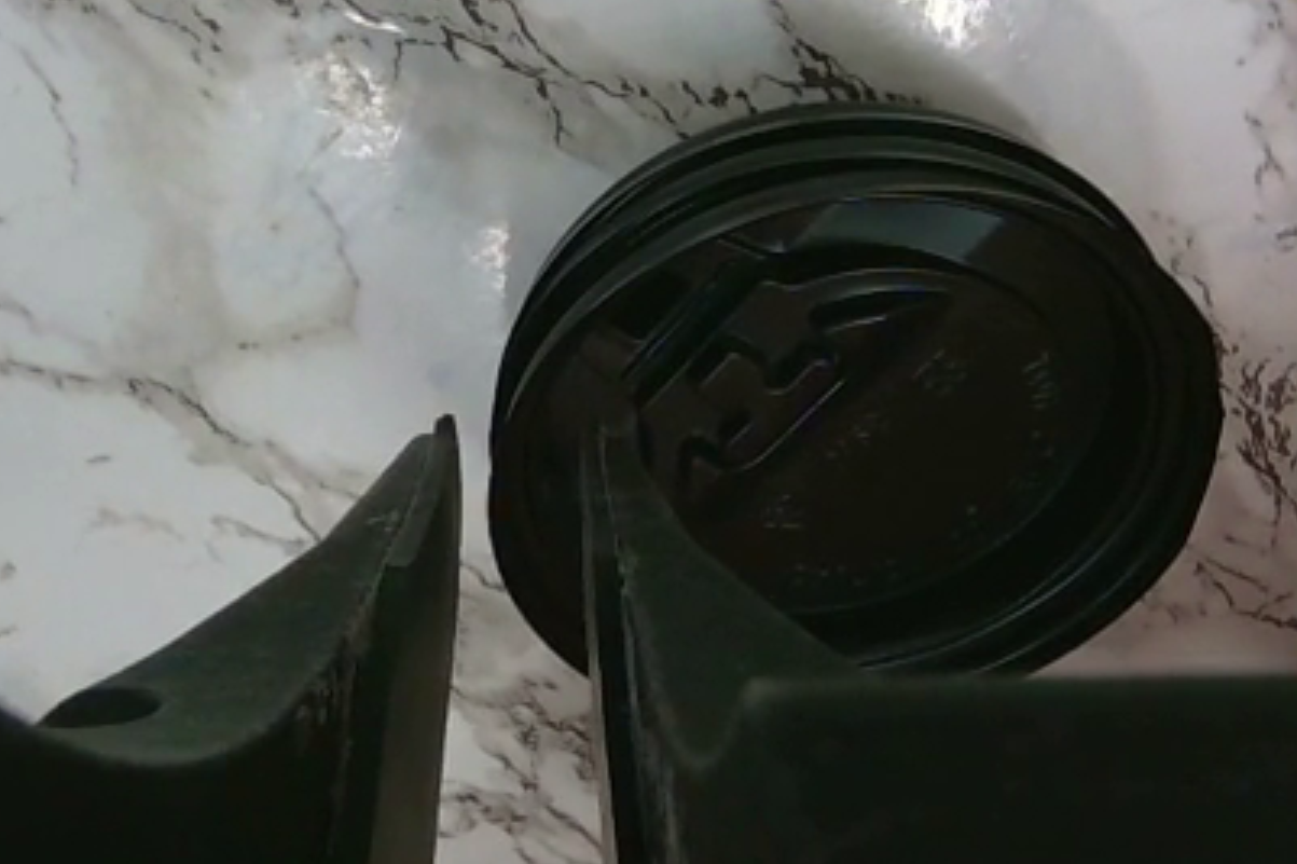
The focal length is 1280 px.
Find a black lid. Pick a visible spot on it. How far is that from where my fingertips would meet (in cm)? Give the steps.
Where the fingertips would meet: at (519, 463), depth ≈ 14.9 cm
Black lid: at (904, 370), depth ≈ 16.6 cm
Forward = object depth − fingertip depth = 16.6 − 14.9 = 1.7 cm
Right of the fingertips ≈ 5.0 cm
Down from the fingertips ≈ -1.0 cm
Distance = √(forward² + right² + down²) = √(1.7² + 5.0² + (-1.0)²) = 5.4 cm
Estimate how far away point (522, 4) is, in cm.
16.7
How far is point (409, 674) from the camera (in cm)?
11.5
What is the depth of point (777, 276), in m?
0.159
